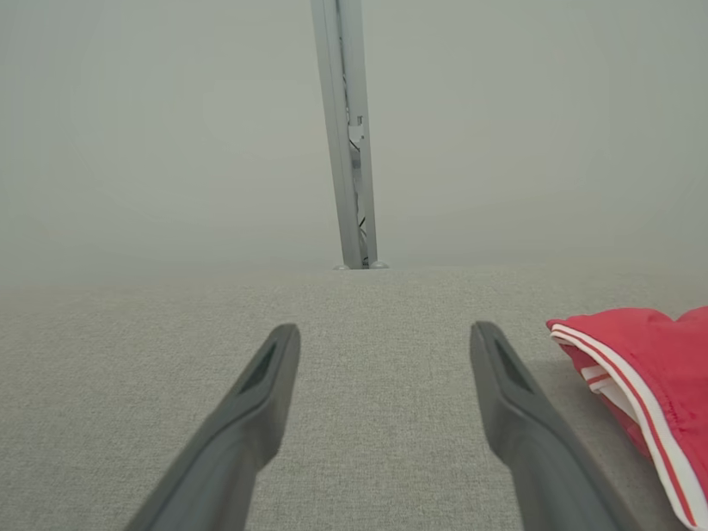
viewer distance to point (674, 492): 17 centimetres.
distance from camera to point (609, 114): 70 centimetres.
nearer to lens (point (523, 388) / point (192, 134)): Point (523, 388).
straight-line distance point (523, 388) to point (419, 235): 76 centimetres.
